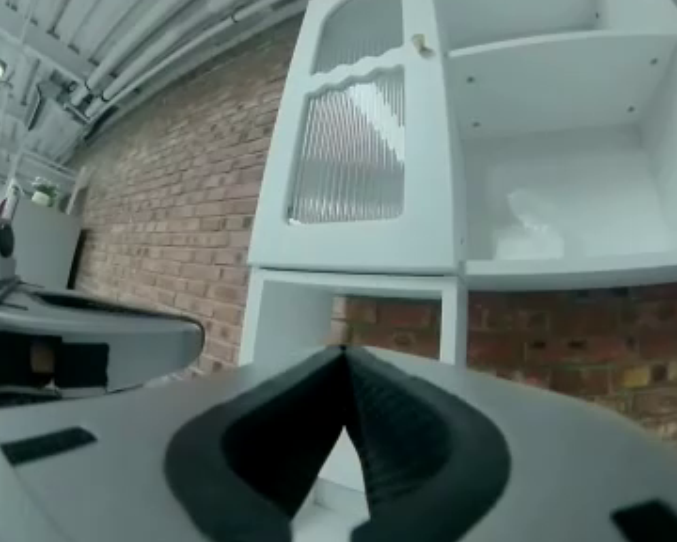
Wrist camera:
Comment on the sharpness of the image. The image is somewhat soft and blurry, with little fine detail.
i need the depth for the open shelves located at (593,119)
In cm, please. 37.3 cm.
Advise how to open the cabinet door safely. Grip the small knob near the door's upper right edge and pull gently, avoiding pressure on the glass.
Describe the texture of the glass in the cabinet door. The glass has a ribbed texture of fine vertical lines.
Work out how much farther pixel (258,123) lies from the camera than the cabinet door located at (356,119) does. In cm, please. 57.3 cm.
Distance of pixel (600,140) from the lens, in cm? 38.7 cm.
